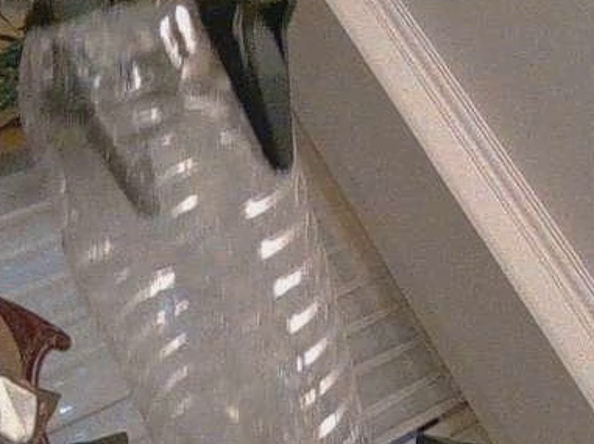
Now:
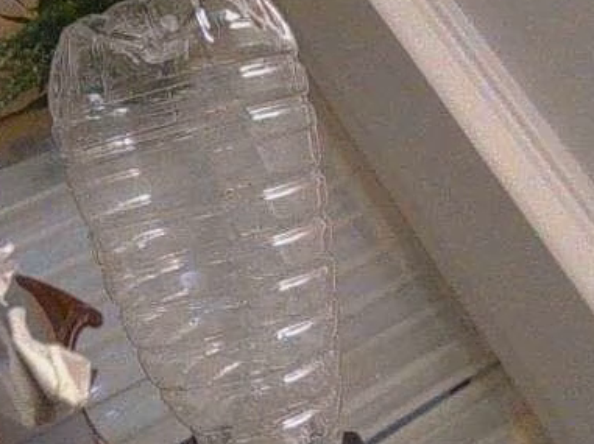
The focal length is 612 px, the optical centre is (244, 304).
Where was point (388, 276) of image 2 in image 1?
[361, 312]
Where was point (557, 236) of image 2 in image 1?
[526, 281]
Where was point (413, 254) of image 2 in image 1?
[387, 291]
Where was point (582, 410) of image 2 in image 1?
out of view
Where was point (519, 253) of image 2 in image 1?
[490, 296]
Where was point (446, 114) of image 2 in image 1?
[423, 156]
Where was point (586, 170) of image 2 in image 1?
[557, 218]
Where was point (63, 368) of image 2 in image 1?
[6, 401]
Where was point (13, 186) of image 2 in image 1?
out of view
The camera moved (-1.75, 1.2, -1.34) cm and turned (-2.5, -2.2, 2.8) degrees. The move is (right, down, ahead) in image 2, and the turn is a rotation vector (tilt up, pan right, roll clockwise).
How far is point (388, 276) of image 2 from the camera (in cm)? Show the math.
Match in image 1: (361, 312)
Lens distortion: small
With the camera's turn undone = (361, 312) rotated by (2.5, 2.2, -2.8) degrees = (385, 279)
Shift in x = 385 - 388 = -3 px, too small to triangulate
Estimated depth ≈ 290.9 cm
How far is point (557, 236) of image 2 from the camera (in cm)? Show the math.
Match in image 1: (526, 281)
Lens distortion: small
With the camera's turn undone = (526, 281) rotated by (2.5, 2.2, -2.8) degrees = (554, 239)
Shift in x = 554 - 557 = -3 px, too small to triangulate
Estimated depth ≈ 202.0 cm
